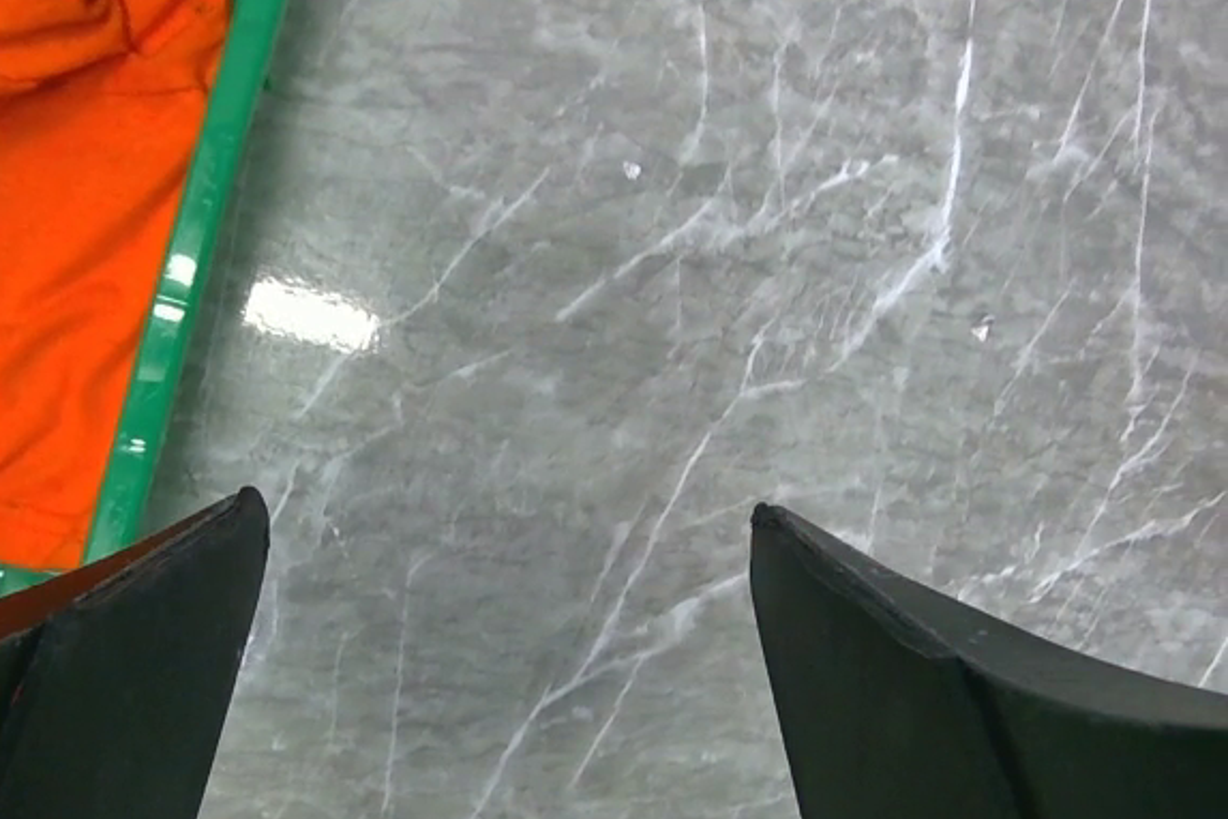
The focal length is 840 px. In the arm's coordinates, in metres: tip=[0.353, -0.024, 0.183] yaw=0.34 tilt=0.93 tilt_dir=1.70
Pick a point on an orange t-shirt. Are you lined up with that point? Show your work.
Orange t-shirt: pixel (39, 39)
Going straight down, the gripper lands at: (402, 475)
Gap right in the picture ≈ -0.115 m
Gap up in the picture ≈ 0.131 m
Picture right, in the arm's axes = (cos(yaw), sin(yaw)) = (cos(0.34), sin(0.34)) = (0.943, 0.333)
Picture up, in the arm's axes = (-sin(yaw), cos(yaw)) = (-0.333, 0.943)
Move = gap right × picture right + gap up × picture up = -0.115 × (0.943, 0.333) + 0.131 × (-0.333, 0.943) = (-0.152, 0.085) m
Goal = tip + move = (0.353, -0.024) + (-0.152, 0.085) = (0.201, 0.061) m
Length of the move = √((-0.152)² + 0.085²) = 0.174 m
Lined up (within 0.02 m)? 0.174 ≥ 0.02, so no
